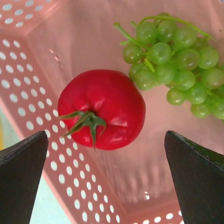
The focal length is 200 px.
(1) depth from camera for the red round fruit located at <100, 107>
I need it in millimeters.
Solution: Looks like 168 mm.
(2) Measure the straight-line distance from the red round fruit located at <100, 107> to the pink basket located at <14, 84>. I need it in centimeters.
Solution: About 9.3 cm, straight-line.
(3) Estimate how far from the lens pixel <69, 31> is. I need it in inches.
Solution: Maybe 8.9 in.
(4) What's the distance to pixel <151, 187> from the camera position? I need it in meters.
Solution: Pixel <151, 187> sits about 0.246 m away.
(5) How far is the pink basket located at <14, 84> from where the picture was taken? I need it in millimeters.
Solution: Its depth is about 193 mm.
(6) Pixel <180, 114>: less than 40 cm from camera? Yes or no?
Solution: yes
